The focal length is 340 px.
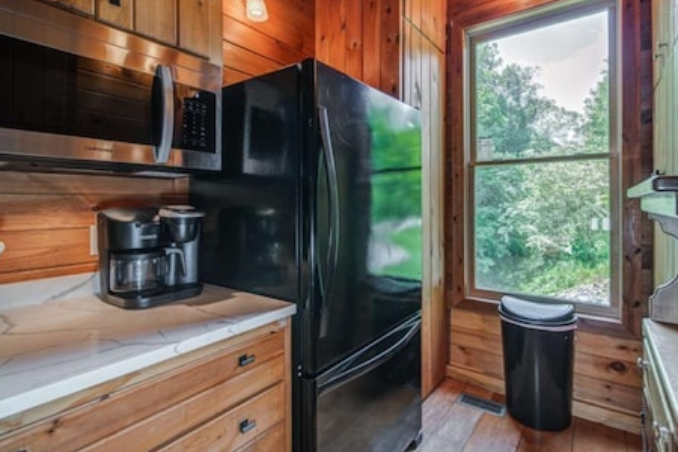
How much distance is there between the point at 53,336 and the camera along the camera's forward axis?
1.07 meters

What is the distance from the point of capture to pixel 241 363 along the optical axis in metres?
1.13

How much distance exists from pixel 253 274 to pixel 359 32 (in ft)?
5.21

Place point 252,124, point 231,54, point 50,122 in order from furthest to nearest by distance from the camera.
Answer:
point 231,54 → point 252,124 → point 50,122

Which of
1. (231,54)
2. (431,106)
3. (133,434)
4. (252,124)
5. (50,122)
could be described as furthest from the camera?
(431,106)

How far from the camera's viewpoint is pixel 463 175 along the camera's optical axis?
2.39 meters

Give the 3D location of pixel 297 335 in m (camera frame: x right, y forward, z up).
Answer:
(-0.13, 1.28, -0.38)

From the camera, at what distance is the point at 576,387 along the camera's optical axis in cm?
195

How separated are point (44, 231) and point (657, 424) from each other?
1988mm

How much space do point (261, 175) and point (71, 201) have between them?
2.31 feet

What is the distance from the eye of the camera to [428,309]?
224cm

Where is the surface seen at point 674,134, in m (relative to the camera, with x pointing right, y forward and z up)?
(1.31, 1.14, 0.35)

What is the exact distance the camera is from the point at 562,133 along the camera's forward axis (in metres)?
2.00

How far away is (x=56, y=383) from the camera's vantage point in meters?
0.80

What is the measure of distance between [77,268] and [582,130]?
105 inches

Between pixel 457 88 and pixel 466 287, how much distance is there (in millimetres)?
1464

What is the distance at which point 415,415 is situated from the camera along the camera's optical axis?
1.79m

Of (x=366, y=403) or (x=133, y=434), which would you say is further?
(x=366, y=403)

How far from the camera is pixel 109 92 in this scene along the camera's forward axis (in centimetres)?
118

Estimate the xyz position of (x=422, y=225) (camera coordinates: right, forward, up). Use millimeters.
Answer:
(527, 2037, 10)

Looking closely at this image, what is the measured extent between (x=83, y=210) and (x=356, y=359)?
1.20 metres

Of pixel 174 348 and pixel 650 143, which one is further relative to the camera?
pixel 650 143

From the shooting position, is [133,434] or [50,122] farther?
[50,122]
